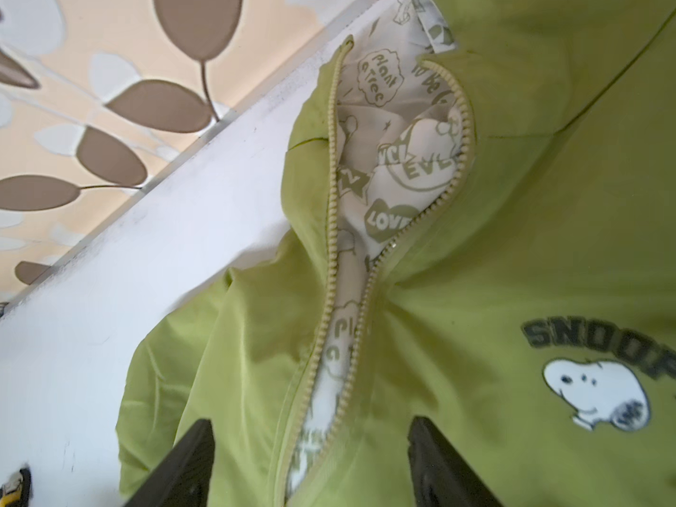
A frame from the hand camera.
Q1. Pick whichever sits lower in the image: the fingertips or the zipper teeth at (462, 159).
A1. The fingertips.

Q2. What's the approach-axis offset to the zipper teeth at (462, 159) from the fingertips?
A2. 0.080 metres.

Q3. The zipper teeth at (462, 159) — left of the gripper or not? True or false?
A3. False.

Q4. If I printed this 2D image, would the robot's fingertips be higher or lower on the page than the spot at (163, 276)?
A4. Lower.

